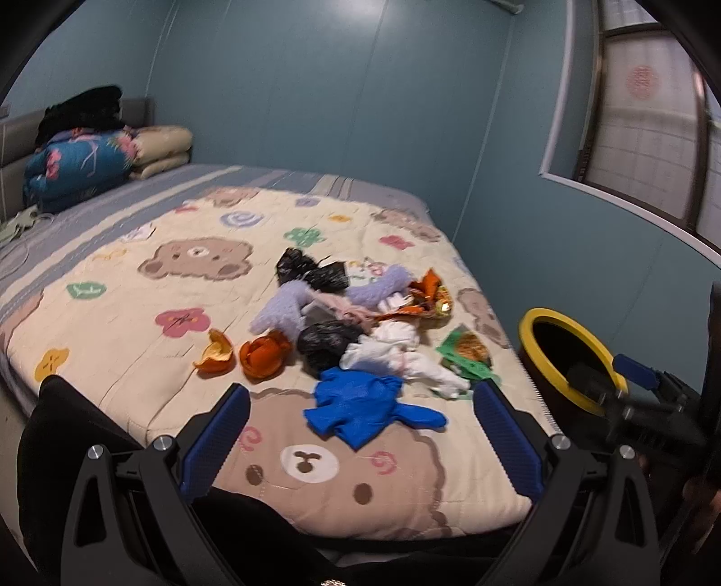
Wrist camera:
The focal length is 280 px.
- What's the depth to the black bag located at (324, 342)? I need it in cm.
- About 27.9 cm
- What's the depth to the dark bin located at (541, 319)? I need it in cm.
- About 47.8 cm
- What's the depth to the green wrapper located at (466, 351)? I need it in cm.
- About 33.2 cm
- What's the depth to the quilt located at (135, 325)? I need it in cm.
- About 27.5 cm
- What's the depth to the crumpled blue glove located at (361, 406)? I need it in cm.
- About 23.9 cm
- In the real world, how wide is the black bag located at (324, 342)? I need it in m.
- About 0.045 m
